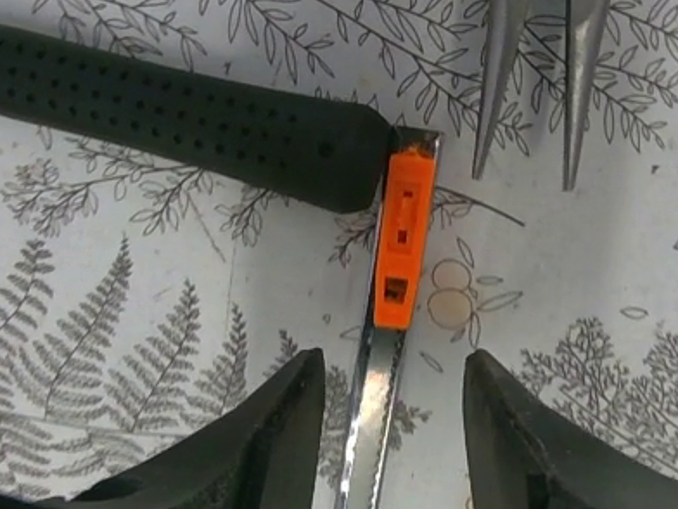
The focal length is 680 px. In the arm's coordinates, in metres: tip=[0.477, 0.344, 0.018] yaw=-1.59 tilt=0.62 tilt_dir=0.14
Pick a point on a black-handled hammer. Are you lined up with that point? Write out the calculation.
Black-handled hammer: at (132, 113)
Spot straight below the gripper: (396, 349)
Offset right in the picture ≈ -0.051 m
Offset up in the picture ≈ 0.054 m
Picture right, in the arm's axes = (cos(yaw), sin(yaw)) = (cos(-1.59), sin(-1.59)) = (-0.019, -1.000)
Picture up, in the arm's axes = (-sin(yaw), cos(yaw)) = (1.000, -0.019)
Move = offset right × picture right + offset up × picture up = -0.051 × (-0.019, -1.000) + 0.054 × (1.000, -0.019) = (0.055, 0.050) m
Target = tip + move = (0.477, 0.344) + (0.055, 0.050) = (0.532, 0.394) m
Length of the move = √(0.055² + 0.050²) = 0.074 m
Lined up (within 0.02 m)? 0.074 ≥ 0.02, so no
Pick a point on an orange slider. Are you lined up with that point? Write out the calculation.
Orange slider: at (400, 244)
Spot straight below the gripper: (396, 349)
Offset right in the picture ≈ 0.003 m
Offset up in the picture ≈ 0.026 m
Picture right, in the arm's axes = (cos(yaw), sin(yaw)) = (cos(-1.59), sin(-1.59)) = (-0.019, -1.000)
Picture up, in the arm's axes = (-sin(yaw), cos(yaw)) = (1.000, -0.019)
Move = offset right × picture right + offset up × picture up = 0.003 × (-0.019, -1.000) + 0.026 × (1.000, -0.019) = (0.026, -0.003) m
Target = tip + move = (0.477, 0.344) + (0.026, -0.003) = (0.503, 0.341) m
Length of the move = √(0.026² + (-0.003)²) = 0.026 m
Lined up (within 0.02 m)? 0.026 ≥ 0.02, so no
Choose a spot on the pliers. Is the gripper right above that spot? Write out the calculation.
Pliers: at (588, 19)
Spot straight below the gripper: (396, 349)
Offset right in the picture ≈ 0.038 m
Offset up in the picture ≈ 0.070 m
Picture right, in the arm's axes = (cos(yaw), sin(yaw)) = (cos(-1.59), sin(-1.59)) = (-0.019, -1.000)
Picture up, in the arm's axes = (-sin(yaw), cos(yaw)) = (1.000, -0.019)
Move = offset right × picture right + offset up × picture up = 0.038 × (-0.019, -1.000) + 0.070 × (1.000, -0.019) = (0.069, -0.039) m
Target = tip + move = (0.477, 0.344) + (0.069, -0.039) = (0.546, 0.305) m
Length of the move = √(0.069² + (-0.039)²) = 0.079 m
Lined up (within 0.02 m)? 0.079 ≥ 0.02, so no
